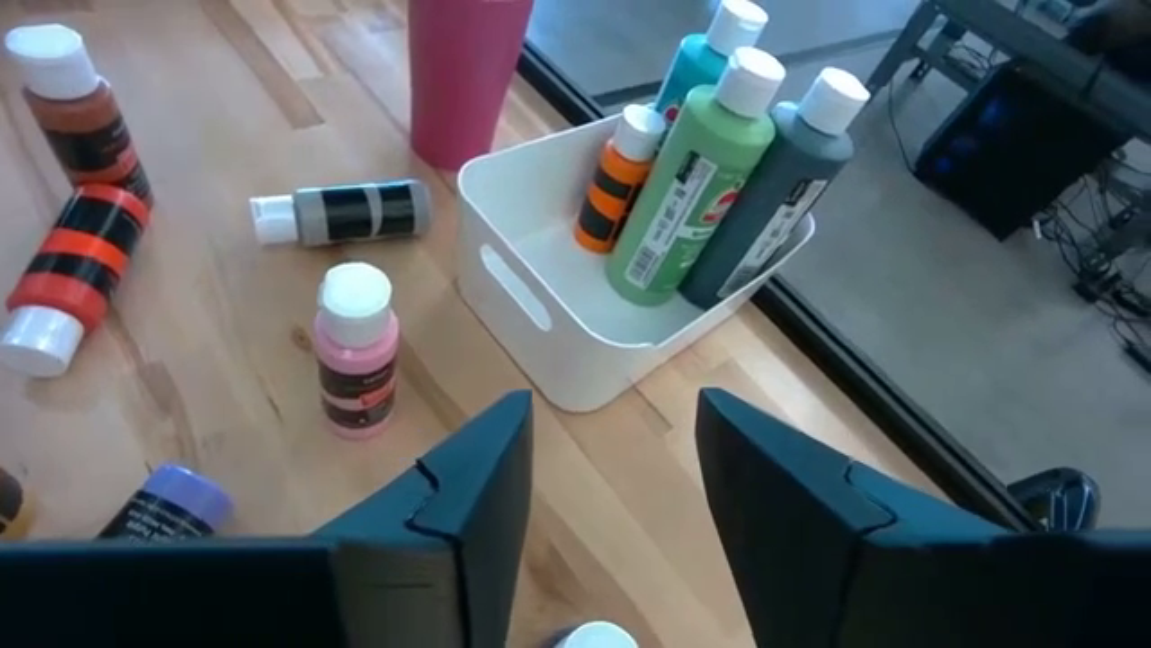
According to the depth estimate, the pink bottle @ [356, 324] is 22.0 cm from the camera.
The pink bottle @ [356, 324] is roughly 3.1 cm across.
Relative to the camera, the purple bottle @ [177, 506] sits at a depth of 22.2 cm.
